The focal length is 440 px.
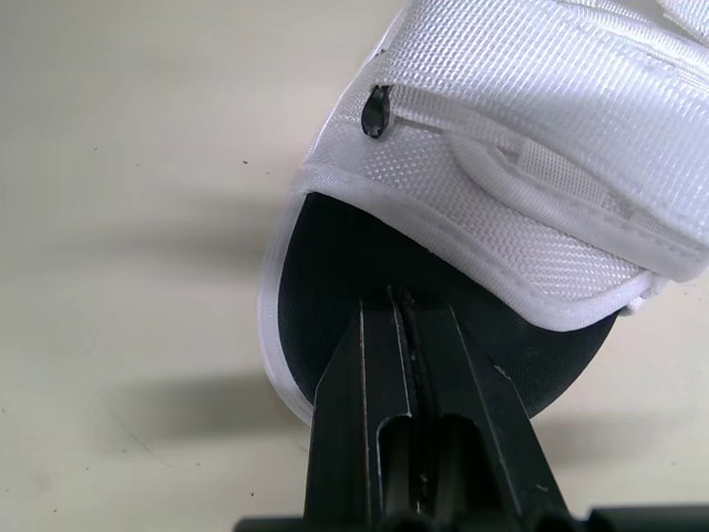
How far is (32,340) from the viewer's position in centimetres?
10.0

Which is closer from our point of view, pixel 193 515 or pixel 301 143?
pixel 193 515

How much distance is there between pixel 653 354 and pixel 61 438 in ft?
0.582

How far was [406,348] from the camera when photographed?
70 mm

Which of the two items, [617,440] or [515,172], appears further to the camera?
[617,440]

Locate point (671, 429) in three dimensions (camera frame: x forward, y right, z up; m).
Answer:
(0.144, 0.107, -0.055)

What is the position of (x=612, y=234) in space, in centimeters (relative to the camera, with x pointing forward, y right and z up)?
(8.8, 5.3, 0.7)

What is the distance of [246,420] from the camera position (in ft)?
0.357

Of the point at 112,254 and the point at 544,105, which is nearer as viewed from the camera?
the point at 544,105

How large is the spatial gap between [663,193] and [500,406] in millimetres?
56

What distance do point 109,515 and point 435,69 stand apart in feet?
0.389

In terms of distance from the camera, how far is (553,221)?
0.289 feet

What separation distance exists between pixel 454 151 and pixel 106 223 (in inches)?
3.43

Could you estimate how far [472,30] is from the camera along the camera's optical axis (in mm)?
84

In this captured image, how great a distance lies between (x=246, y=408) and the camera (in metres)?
0.110

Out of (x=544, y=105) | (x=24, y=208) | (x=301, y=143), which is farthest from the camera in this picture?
(x=301, y=143)

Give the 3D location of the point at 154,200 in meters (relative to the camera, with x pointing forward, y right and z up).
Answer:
(0.114, -0.053, 0.018)

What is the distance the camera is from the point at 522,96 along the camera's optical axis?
0.081 metres

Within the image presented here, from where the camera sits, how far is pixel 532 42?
3.31 inches

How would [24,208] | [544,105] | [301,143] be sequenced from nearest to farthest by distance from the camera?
[544,105], [24,208], [301,143]

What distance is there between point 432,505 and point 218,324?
71 millimetres

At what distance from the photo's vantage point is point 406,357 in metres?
0.068
